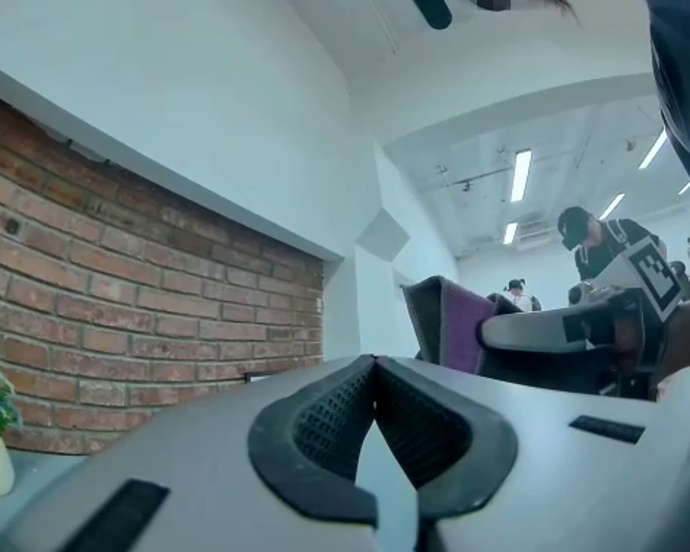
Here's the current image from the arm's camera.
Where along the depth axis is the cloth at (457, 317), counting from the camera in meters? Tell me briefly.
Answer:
Around 0.16 metres.
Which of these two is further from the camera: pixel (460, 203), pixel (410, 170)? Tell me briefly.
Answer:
Pixel (460, 203), by depth.
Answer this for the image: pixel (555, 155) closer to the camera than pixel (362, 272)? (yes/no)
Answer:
no
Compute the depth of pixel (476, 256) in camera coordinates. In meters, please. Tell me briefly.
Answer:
Roughly 4.68 metres from the viewpoint.
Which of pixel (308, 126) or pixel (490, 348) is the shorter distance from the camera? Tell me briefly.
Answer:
Pixel (490, 348) sits closer.
